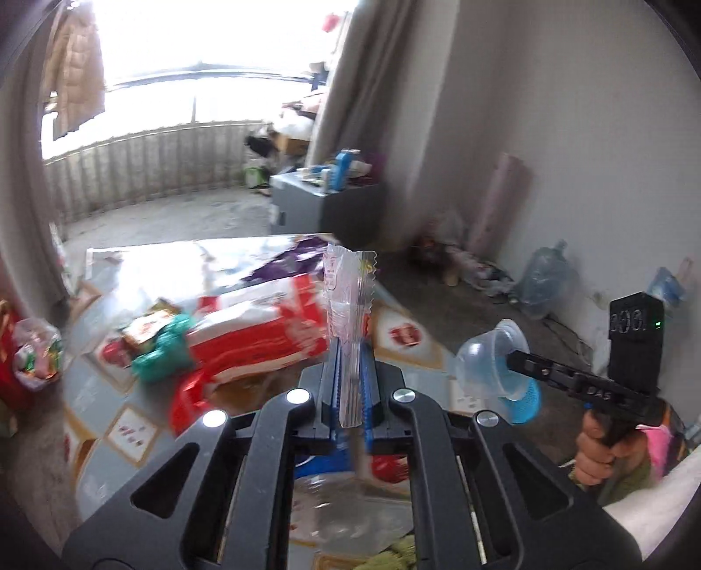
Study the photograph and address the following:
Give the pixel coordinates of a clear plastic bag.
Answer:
(349, 306)

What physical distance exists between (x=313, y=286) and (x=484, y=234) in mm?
1533

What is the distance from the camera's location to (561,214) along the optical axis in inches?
49.23

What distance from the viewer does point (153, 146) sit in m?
1.487

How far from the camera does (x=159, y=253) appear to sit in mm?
475

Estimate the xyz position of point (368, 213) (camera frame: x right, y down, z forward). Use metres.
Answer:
(0.090, -0.364, 1.469)

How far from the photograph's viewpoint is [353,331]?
11.3 centimetres

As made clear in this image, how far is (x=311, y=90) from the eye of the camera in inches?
76.12

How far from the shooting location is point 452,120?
4.193 ft

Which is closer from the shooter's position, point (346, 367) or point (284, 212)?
point (346, 367)

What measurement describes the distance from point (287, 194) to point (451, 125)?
1.010 meters

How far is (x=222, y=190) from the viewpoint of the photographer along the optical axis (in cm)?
200.2

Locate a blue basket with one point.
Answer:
[527,400]

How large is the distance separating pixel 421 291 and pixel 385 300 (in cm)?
91.5

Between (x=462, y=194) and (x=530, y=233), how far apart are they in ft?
1.818

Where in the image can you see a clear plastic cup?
[491,364]

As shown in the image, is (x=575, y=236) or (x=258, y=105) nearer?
(x=575, y=236)

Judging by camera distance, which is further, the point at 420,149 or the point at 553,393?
the point at 420,149

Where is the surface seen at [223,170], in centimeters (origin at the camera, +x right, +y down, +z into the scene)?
(-112.0, -93.8, 200.7)

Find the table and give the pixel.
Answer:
[94, 420]

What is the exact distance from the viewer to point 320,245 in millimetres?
531

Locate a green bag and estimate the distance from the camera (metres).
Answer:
(164, 350), 0.261 metres
